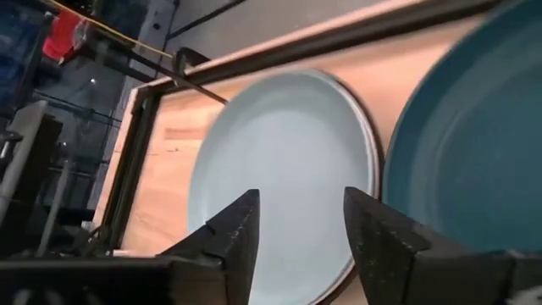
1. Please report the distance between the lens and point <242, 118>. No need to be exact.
26cm
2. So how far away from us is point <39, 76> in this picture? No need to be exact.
269cm
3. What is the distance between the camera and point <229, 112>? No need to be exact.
27cm
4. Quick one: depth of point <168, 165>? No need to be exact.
47cm
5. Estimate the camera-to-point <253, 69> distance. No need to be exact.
38cm
